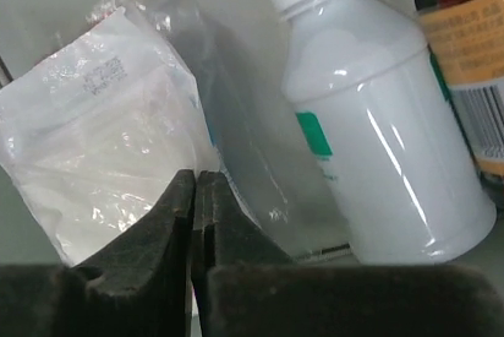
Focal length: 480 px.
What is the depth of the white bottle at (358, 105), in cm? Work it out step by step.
True size ~ 3.9 cm
Opposite edges: (303, 130), (433, 73)
Size in the image = sqrt((433 - 303)**2 + (130 - 73)**2) = 142 px
Depth = focal length * true size / size in the image = 480 * 3.9 / 142 = 13.2 cm
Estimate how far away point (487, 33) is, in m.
0.114
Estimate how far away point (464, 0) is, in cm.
11.5
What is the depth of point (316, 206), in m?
0.197
